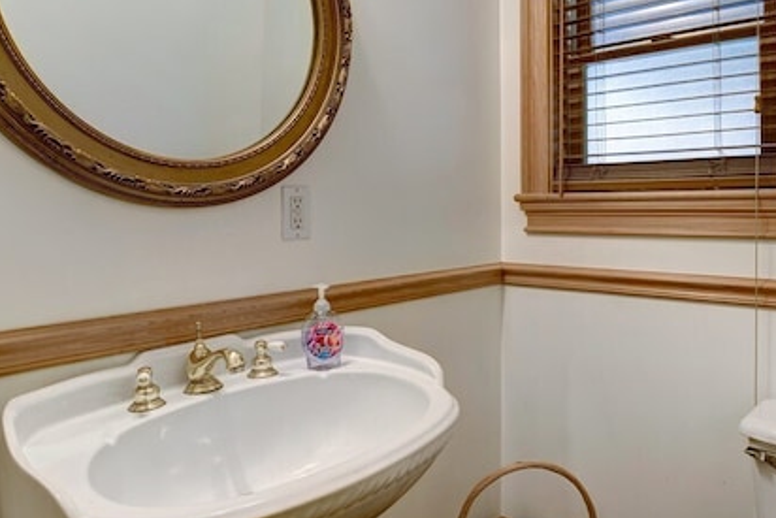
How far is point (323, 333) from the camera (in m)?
1.099
